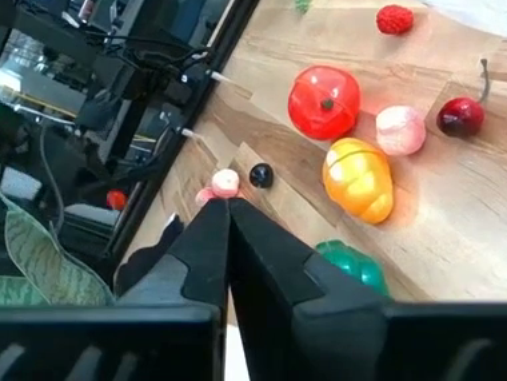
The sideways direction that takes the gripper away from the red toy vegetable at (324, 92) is left.
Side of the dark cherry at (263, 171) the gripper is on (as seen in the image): left
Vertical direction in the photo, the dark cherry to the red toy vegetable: up.
